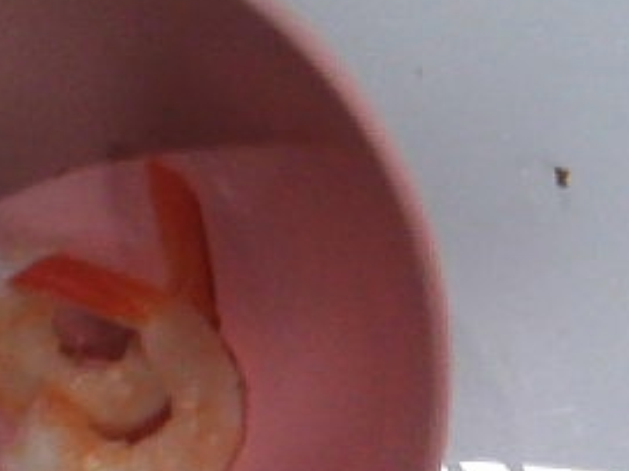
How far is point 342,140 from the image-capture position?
0.182 meters

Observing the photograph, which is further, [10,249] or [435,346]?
[10,249]

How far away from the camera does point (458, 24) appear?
22.3cm

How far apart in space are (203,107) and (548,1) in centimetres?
7.2

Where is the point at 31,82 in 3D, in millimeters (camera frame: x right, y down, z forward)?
(-50, -27, 205)

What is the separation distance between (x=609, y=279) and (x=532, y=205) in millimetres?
21

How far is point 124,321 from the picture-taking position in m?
0.206

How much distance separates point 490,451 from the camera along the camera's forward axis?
22.5cm

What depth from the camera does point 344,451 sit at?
0.634 ft

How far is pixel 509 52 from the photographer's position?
22.4 centimetres

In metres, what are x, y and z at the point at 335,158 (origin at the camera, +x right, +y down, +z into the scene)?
(0.003, -0.012, 0.188)

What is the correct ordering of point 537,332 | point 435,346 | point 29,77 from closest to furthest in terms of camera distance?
point 435,346 < point 29,77 < point 537,332

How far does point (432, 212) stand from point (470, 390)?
3.6 cm

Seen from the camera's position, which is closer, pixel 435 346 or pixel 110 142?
pixel 435 346

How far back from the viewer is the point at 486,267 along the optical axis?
0.737ft

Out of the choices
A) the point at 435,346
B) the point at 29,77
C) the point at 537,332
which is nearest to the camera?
the point at 435,346

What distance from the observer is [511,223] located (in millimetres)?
224

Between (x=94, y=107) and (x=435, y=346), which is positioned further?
(x=94, y=107)

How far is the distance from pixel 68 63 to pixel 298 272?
2.13 inches

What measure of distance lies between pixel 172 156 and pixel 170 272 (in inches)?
0.85

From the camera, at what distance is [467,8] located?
22.3cm

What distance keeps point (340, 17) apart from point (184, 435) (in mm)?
85

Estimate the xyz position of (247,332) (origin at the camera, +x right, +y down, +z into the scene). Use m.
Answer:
(-0.013, 0.018, 0.215)
